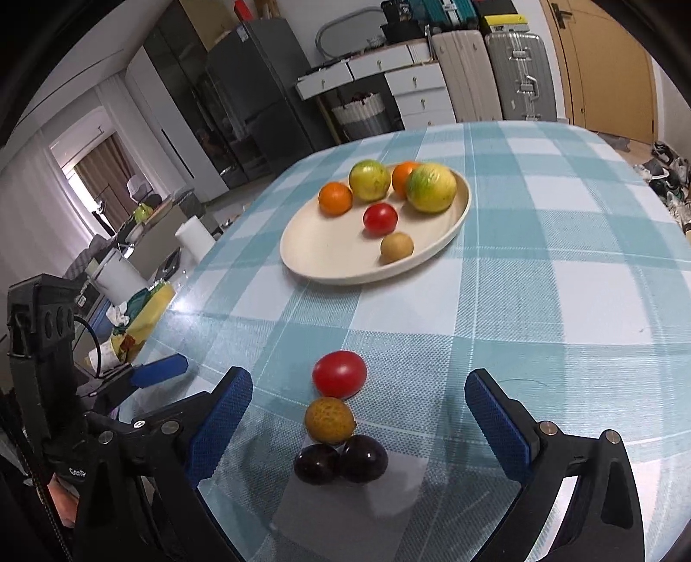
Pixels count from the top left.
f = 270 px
Who is nearer to the camera, pixel (242, 163) or the yellow-brown fruit seen at (329, 419)?
Closer: the yellow-brown fruit seen at (329, 419)

Now find how far pixel (376, 306) is from the small brown fruit seen at (396, 247). (in inches)
About 1.9 in apart.

I want to know how far the red tomato seen at (380, 218) is from the camera. (in inches)
Its depth is about 9.5 in.

Q: distance between pixel (345, 254) and pixel (524, 259) in inches?
It's about 6.5 in.

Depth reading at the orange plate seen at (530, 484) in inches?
There isn't an orange plate in this view.

In this picture, how far from the camera is the cream plate in inches?
Depth: 10.5 in.

